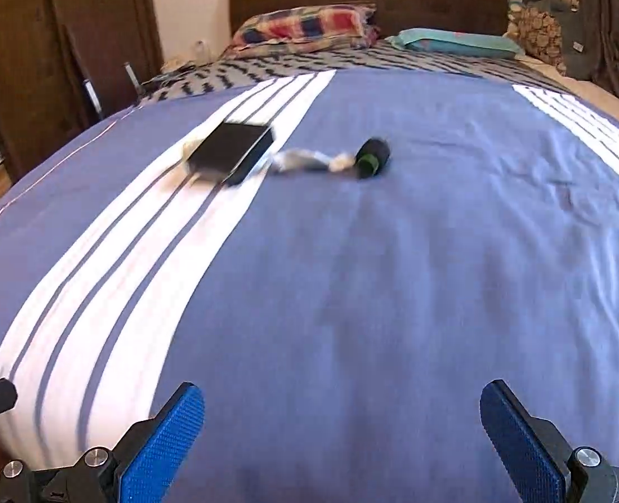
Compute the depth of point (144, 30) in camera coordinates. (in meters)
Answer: 1.669
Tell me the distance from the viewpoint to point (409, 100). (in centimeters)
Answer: 53.1
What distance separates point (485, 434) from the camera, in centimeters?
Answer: 11.9
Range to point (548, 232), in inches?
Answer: 8.7
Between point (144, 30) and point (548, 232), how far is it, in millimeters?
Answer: 2370
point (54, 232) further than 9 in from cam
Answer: yes
